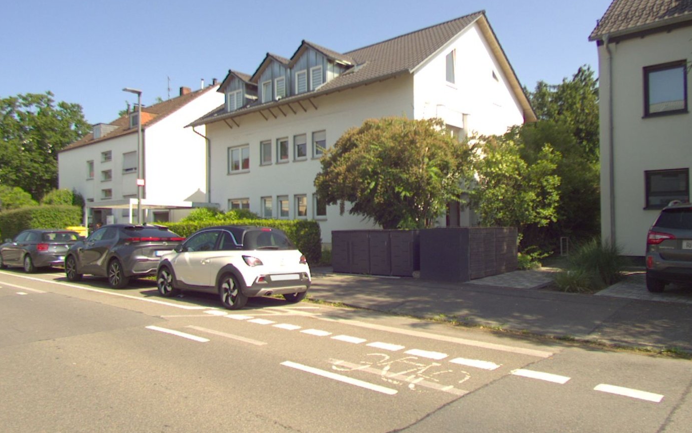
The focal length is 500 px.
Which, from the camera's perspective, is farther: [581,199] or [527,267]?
[581,199]

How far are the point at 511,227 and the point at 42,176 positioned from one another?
180 feet

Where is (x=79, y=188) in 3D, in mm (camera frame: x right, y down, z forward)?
(-21334, -2172, 40078)

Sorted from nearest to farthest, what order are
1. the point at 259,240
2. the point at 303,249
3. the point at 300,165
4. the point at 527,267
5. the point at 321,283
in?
1. the point at 259,240
2. the point at 303,249
3. the point at 321,283
4. the point at 527,267
5. the point at 300,165

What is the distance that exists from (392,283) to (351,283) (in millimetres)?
841

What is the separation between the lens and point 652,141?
45.2ft

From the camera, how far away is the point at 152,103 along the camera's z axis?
41.6 m

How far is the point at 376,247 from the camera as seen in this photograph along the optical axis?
12957 millimetres

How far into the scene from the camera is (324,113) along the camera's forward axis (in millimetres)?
22180

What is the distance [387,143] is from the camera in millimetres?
13073

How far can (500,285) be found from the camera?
972cm

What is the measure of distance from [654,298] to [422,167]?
570 centimetres

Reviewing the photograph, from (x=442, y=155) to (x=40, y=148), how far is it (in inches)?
2077

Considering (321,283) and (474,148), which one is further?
(474,148)

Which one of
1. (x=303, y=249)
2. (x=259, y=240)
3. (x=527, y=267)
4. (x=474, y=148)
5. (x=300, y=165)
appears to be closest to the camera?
(x=259, y=240)

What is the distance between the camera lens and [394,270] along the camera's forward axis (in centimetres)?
1215

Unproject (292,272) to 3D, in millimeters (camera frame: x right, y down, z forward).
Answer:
(-988, 1000, 9230)

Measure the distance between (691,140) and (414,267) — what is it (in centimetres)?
816

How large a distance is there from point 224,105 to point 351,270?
17.8 metres

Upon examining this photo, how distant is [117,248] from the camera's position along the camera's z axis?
12.2 m

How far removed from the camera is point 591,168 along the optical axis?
658 inches

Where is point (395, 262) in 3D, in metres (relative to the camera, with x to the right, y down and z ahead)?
(1.24, 1.11, 12.51)

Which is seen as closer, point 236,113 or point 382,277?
point 382,277
